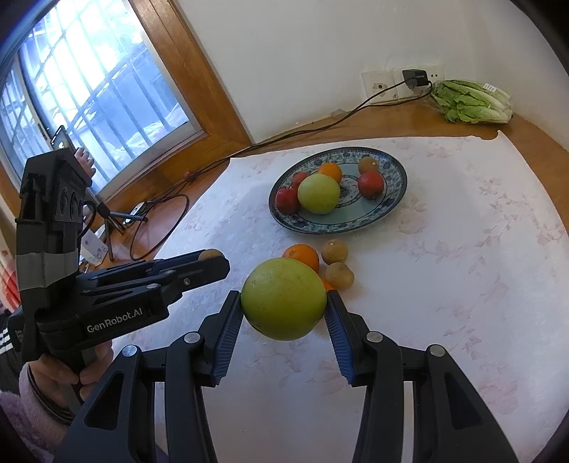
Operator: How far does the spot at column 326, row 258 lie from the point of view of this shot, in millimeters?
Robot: 193 millimeters
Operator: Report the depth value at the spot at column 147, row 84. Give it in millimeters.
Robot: 543 millimeters
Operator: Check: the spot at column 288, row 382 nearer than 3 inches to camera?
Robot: no
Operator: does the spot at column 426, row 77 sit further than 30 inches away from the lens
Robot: no
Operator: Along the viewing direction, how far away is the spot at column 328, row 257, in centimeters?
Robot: 19.3 centimeters
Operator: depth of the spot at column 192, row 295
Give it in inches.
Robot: 9.7 inches
